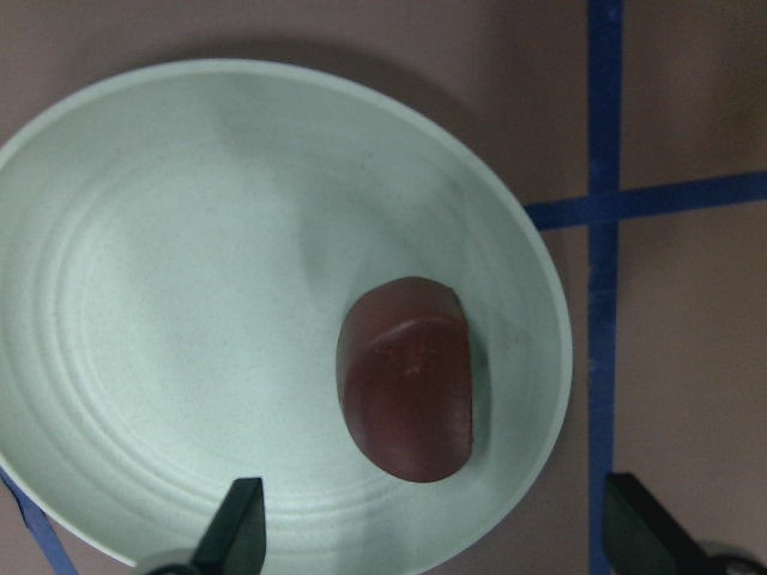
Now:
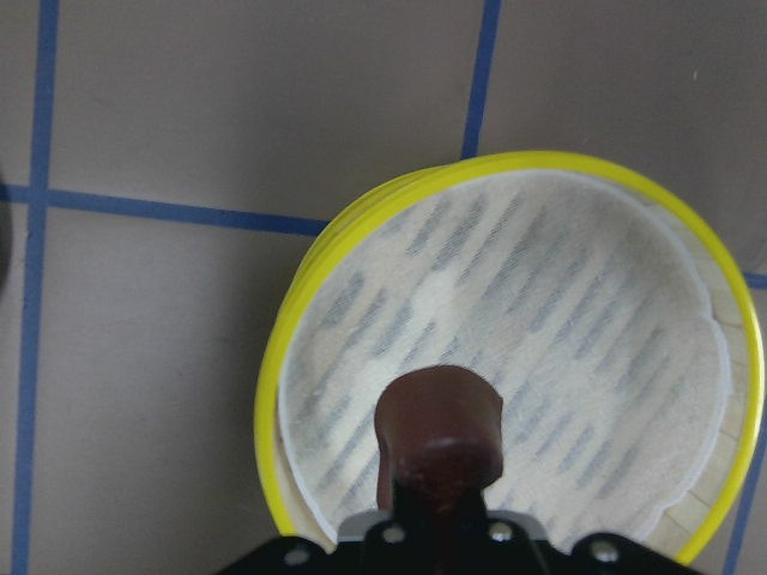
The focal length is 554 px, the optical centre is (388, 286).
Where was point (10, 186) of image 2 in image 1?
[560, 203]
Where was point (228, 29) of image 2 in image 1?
out of view
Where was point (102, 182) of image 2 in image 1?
[710, 157]
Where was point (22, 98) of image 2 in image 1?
[568, 45]
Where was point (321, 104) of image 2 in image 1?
out of view
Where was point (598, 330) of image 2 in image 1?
out of view
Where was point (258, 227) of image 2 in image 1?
out of view
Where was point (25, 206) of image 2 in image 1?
[584, 230]
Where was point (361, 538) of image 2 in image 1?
on the gripper
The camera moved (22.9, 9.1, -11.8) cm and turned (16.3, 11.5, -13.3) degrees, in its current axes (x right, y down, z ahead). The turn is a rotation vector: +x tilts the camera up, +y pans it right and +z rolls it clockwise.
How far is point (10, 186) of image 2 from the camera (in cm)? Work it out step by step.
Match in image 1: (560, 203)
Lens distortion: small
With the camera's turn undone = (560, 203) rotated by (-16.3, -11.5, 13.3) degrees = (441, 389)
Disparity in x = 441 - 10 = 431 px
Pixels from centre = 441 - 388 = 53 px
Depth = (focal length * move right - pixels from centre * move ahead) / disparity = (554 * 22.9 - 53 * (-11.8)) / 431 = (12686.6 - (-625.4)) / 431 = 13312 / 431 = 30.9 cm
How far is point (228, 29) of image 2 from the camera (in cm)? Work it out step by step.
Match in image 1: out of view, so can't triangulate
Estimated depth ~ 31.0 cm
